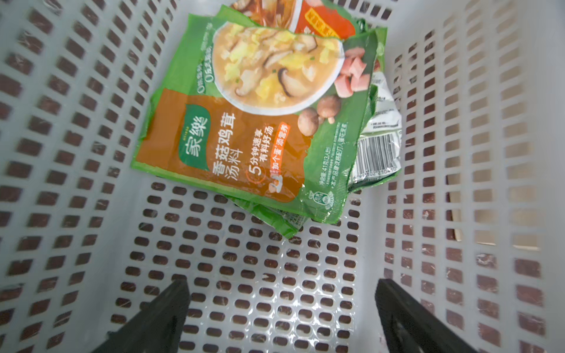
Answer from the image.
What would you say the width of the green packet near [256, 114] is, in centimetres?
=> 15.5 centimeters.
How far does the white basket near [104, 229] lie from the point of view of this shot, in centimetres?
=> 13.2 centimeters.
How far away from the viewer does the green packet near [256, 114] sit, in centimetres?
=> 13.7 centimeters.
